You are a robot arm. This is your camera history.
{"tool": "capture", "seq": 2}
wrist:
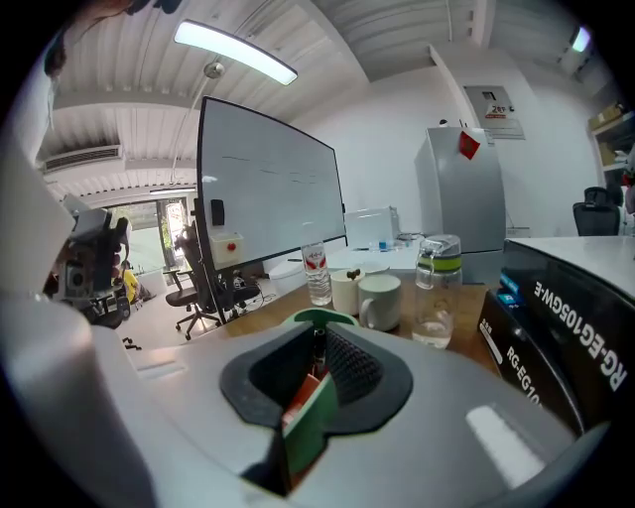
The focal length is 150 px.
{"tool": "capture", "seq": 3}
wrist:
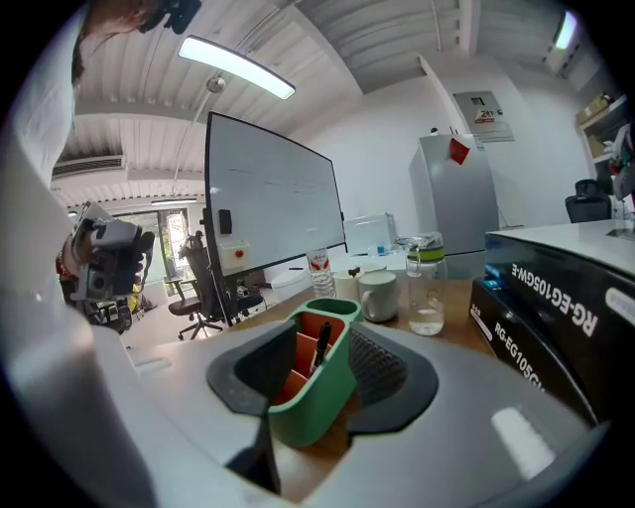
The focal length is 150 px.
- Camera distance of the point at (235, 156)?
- about 679 millimeters
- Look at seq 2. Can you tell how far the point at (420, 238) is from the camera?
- about 1055 millimeters
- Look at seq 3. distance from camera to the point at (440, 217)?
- about 838 millimeters
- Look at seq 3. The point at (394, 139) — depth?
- about 1391 millimeters
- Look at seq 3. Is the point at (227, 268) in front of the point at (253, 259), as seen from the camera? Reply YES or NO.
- YES
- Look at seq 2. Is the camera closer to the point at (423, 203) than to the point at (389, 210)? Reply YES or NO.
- NO
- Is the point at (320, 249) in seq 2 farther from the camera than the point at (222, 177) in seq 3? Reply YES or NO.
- NO
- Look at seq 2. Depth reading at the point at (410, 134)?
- about 1215 millimeters
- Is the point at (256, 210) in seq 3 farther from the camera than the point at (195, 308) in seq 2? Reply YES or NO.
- NO
